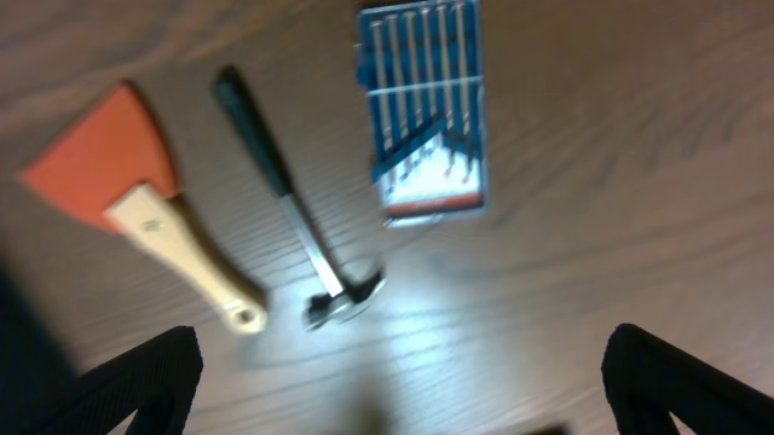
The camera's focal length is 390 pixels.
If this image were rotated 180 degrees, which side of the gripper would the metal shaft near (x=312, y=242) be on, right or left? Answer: right
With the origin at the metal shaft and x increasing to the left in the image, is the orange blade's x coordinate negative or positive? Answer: positive
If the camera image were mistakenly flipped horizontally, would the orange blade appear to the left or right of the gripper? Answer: right
